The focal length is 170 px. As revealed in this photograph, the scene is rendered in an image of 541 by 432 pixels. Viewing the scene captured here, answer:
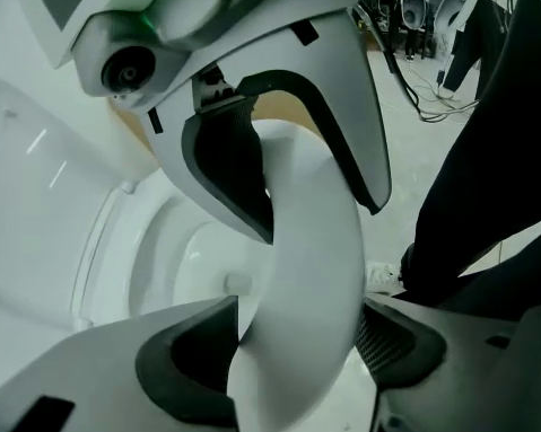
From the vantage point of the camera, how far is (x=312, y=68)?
0.165 ft

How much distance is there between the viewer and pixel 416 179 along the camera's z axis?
642mm

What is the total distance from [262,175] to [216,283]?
46.0 cm

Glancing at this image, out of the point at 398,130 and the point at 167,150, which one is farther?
the point at 398,130

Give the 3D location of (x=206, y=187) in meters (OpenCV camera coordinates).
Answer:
(-0.041, -0.018, 0.106)

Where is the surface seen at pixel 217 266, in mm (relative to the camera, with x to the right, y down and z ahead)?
(-158, 150, 495)

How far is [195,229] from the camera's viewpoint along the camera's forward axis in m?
0.437

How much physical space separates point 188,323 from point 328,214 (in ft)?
0.228

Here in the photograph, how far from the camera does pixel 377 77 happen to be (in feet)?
3.924

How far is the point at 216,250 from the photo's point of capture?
0.483 m

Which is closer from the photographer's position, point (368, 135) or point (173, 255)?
point (368, 135)

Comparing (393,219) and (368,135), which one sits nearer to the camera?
(368,135)

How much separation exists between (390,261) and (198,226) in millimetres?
654

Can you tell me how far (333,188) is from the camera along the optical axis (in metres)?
0.093

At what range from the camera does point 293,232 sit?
0.082m

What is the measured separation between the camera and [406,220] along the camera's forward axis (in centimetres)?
58.0

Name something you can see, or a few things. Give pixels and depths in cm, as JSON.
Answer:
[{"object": "white lid", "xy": [311, 229], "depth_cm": 7.9}, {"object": "bowl", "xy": [176, 254], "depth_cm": 41.2}]

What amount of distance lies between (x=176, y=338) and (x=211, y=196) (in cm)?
8.6
